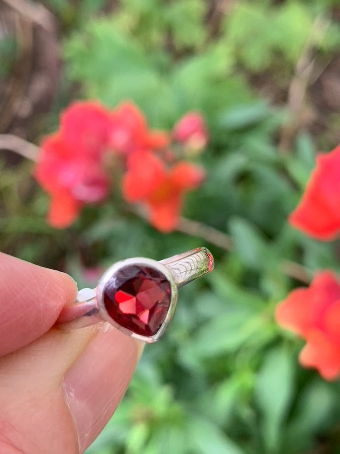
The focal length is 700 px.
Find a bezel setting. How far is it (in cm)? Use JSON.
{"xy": [141, 264], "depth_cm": 8.7}
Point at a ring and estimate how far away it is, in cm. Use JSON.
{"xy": [137, 295], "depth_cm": 8.8}
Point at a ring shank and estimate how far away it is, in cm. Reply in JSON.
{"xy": [175, 265], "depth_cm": 8.8}
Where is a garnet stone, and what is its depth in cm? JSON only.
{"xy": [138, 299], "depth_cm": 8.8}
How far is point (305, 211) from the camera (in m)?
0.119
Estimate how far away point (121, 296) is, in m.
0.087
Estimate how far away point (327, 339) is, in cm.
12.4
